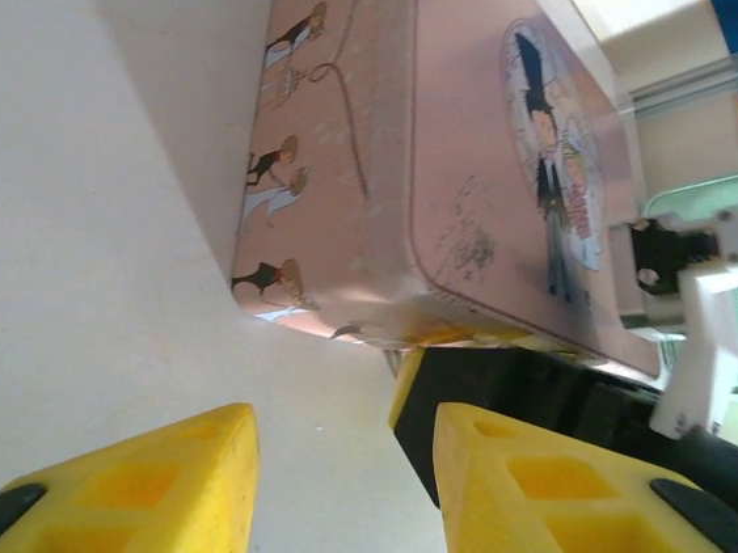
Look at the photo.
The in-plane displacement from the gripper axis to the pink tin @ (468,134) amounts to 4.2 cm to the right and 2.8 cm up.
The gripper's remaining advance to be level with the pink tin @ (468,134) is 10.4 cm.
